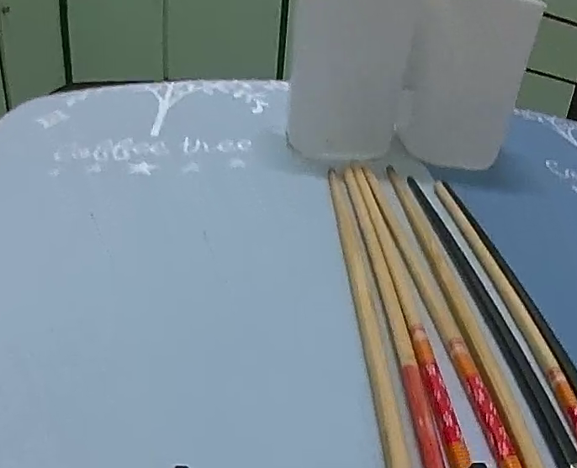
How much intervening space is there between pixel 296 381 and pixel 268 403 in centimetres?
1.3

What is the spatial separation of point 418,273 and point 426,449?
0.09 m

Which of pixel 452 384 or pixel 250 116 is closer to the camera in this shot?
pixel 452 384

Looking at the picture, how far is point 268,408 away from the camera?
158 millimetres

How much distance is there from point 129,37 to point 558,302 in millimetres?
2070

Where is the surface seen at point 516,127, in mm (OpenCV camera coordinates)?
(193, -100, 412)

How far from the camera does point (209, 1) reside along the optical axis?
1.81 meters

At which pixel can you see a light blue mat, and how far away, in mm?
(35, 356), 172 mm

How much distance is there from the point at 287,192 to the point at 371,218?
49 millimetres

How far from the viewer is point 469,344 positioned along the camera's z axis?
0.18 metres

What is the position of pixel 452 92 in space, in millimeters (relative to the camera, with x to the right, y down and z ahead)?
(98, -91, 300)

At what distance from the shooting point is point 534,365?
0.18m

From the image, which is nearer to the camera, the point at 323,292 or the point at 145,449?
the point at 145,449

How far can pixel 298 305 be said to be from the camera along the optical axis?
0.662ft

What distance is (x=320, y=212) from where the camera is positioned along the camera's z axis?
0.26 meters

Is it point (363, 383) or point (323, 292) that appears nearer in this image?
point (363, 383)

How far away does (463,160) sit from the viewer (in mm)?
324

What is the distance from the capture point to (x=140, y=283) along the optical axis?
0.686 feet
